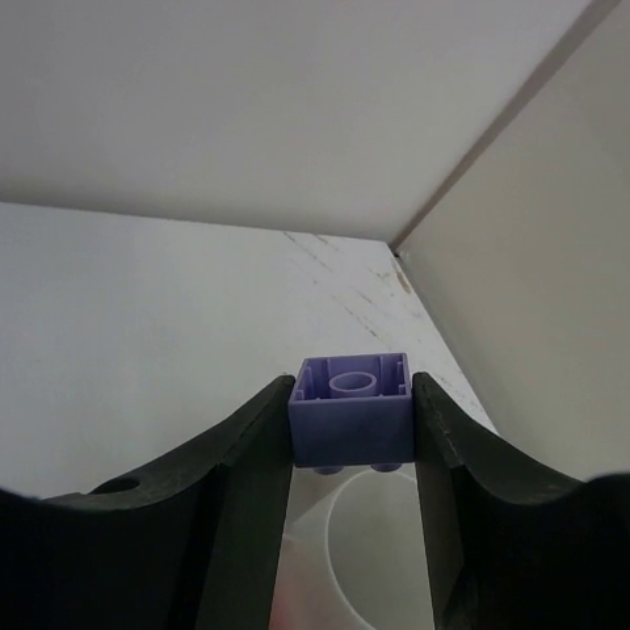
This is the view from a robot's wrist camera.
fingertips to the lilac square lego near 351,410: 2.1 centimetres
